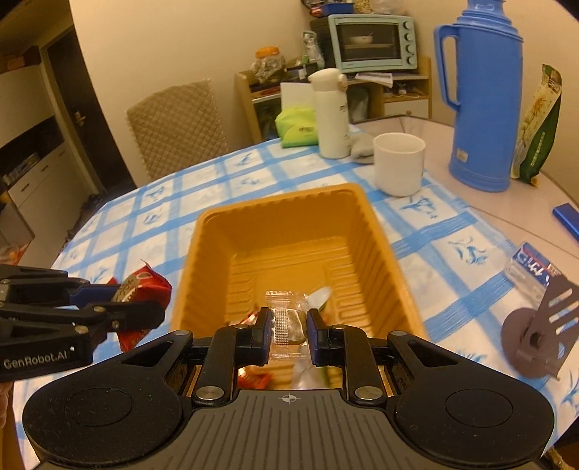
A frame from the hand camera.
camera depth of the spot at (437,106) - 107.0 cm
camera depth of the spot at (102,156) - 249.6 cm
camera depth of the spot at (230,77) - 115.8 cm
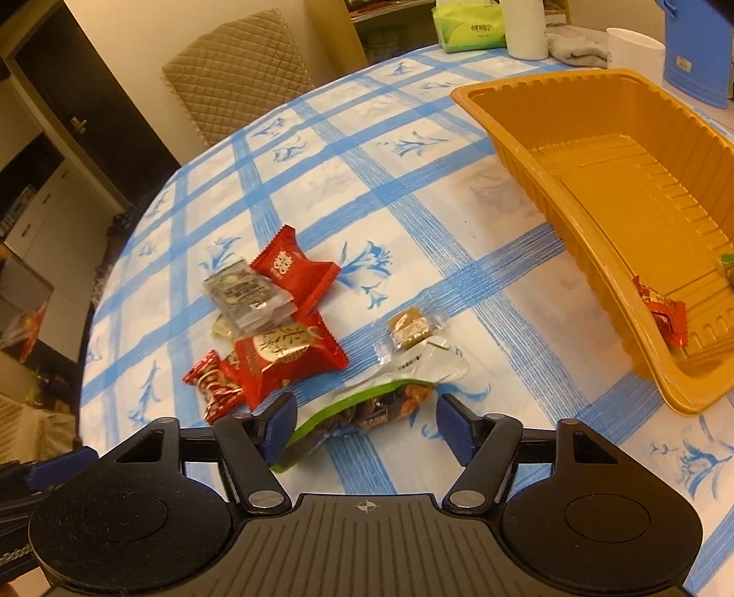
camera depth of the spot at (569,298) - 18.4 cm
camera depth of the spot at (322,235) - 27.9 cm
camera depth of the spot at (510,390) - 17.1 cm
